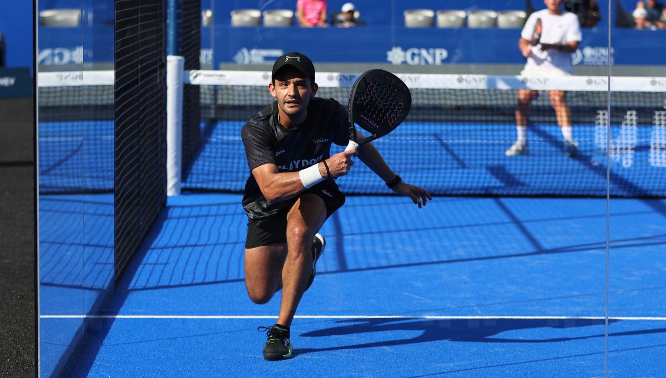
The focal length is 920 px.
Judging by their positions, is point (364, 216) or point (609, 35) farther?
point (364, 216)

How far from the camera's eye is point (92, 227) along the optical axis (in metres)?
5.32

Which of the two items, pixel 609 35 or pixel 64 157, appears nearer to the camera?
pixel 609 35

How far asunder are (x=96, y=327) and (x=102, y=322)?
0.11 m

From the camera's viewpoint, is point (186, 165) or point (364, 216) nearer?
point (364, 216)

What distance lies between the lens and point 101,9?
5531mm

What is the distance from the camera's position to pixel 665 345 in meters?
5.28

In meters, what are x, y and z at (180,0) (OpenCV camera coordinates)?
(-1.73, -2.13, 10.42)

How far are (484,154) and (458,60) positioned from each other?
292 centimetres

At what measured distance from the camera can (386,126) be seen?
4566 mm

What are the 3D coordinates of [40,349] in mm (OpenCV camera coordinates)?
(-1317, 724, 4145)

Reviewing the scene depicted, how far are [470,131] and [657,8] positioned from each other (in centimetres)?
429

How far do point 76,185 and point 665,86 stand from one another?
6538mm

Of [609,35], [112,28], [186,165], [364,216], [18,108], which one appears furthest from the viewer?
[18,108]

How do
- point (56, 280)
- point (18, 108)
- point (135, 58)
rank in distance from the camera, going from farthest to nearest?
point (18, 108), point (135, 58), point (56, 280)

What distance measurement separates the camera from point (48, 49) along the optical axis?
4297mm

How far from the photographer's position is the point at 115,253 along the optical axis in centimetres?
624

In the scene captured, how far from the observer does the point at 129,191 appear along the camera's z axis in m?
6.82

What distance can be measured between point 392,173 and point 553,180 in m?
5.80

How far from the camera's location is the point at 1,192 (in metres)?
10.0

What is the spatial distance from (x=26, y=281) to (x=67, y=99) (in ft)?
6.95

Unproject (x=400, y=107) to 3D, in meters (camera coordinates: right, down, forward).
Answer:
(0.34, -0.41, 4.65)

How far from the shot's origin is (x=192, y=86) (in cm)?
1137
